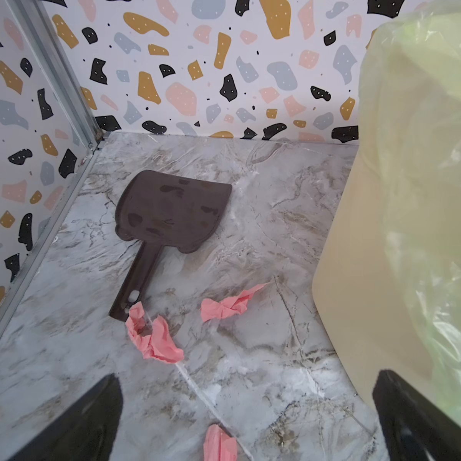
- Is the pink scrap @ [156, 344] located left of the jaws in this frame? (yes/no)
= Yes
- The brown dustpan right of hand? (yes/no)
= No
- The brown dustpan remains still. In the picture, must the pink scrap travel down or up to get to it?
= up
